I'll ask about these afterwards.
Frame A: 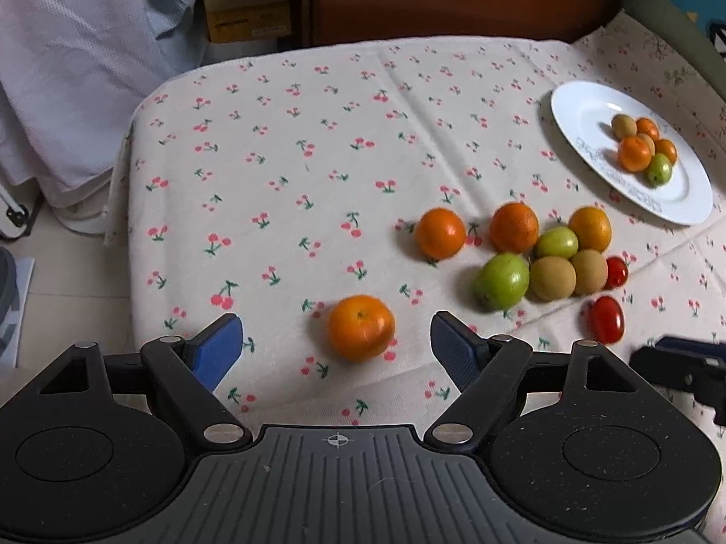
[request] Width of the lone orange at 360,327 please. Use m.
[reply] 0.034 m
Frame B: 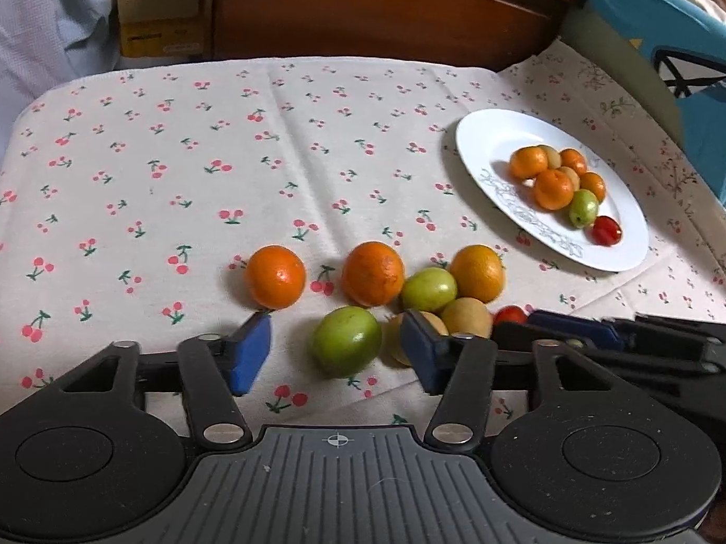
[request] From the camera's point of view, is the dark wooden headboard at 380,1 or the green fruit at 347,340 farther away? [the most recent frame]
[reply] The dark wooden headboard
